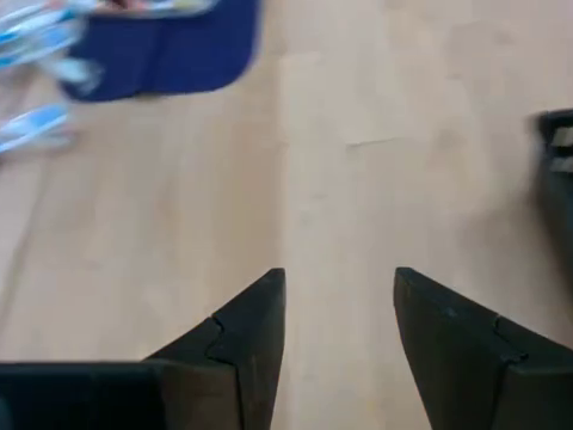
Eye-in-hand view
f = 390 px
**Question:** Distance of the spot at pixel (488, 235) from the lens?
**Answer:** 224mm.

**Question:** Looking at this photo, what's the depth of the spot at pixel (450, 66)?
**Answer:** 286mm.

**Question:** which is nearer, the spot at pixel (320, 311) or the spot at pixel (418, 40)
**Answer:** The spot at pixel (320, 311).

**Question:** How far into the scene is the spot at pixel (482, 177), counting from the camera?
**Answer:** 241mm.

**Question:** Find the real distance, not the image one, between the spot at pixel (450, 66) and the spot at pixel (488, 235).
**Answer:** 139mm.

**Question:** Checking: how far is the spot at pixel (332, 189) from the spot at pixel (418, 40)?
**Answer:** 150mm.

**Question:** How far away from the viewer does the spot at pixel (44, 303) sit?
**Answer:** 259mm.

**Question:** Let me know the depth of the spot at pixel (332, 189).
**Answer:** 257mm.

